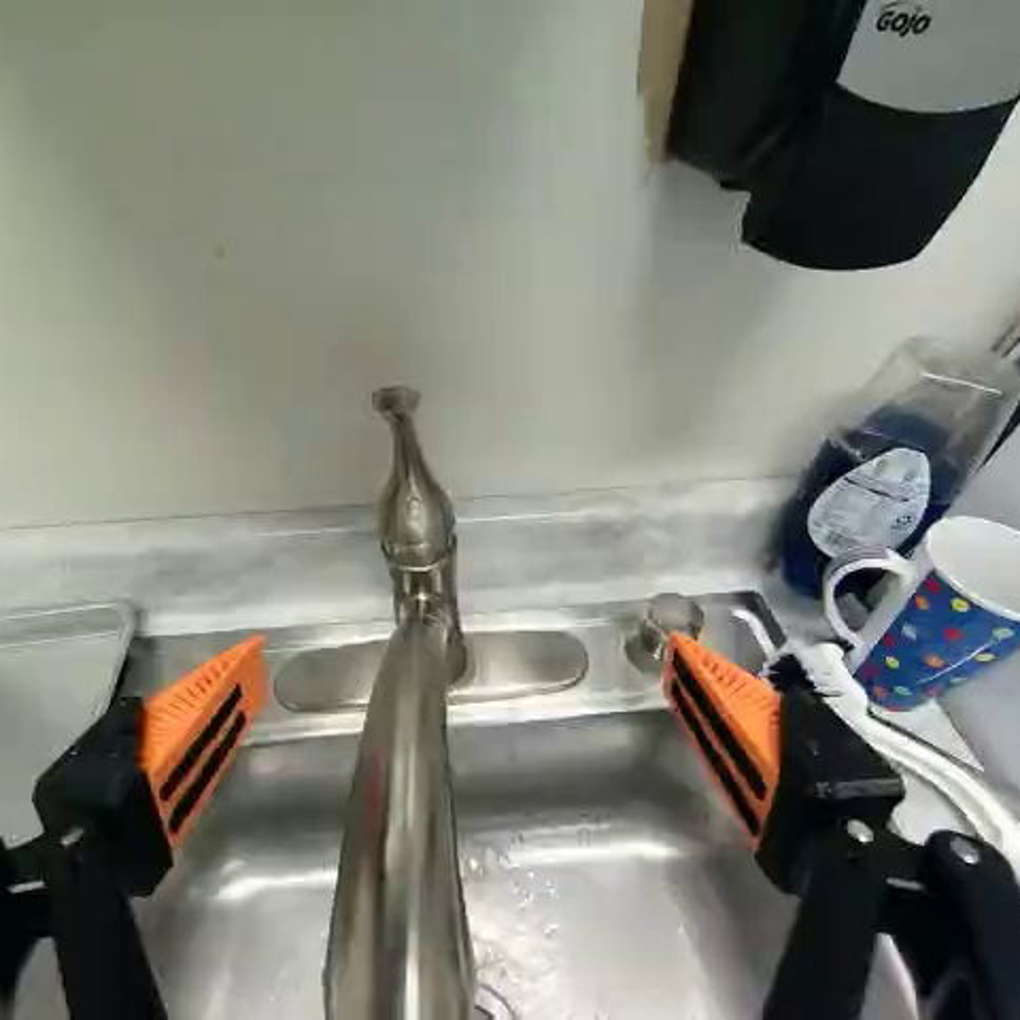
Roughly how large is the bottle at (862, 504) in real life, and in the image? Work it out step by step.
Actual span ≈ 20.6 cm
Edges: (799, 589), (976, 353)
Apparent span = √((976 - 799)² + (589 - 353)²) = 295 px
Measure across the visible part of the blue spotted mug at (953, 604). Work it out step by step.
Actual span ≈ 9.1 cm
Edges: (923, 543), (985, 666)
Apparent span = √((985 - 923)² + (666 - 543)²) = 138 px
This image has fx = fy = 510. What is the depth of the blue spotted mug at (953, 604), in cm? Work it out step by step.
Distance from the camera = focal length · actual span / apparent span = 510 · 9.1 / 138 = 33.6 cm
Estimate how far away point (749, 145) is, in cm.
21.3
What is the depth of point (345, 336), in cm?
32.5
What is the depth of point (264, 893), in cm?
47.5
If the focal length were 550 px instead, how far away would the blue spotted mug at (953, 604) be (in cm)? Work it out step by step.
Distance from the camera = focal length · actual span / apparent span = 550 · 9.1 / 138 = 36.3 cm
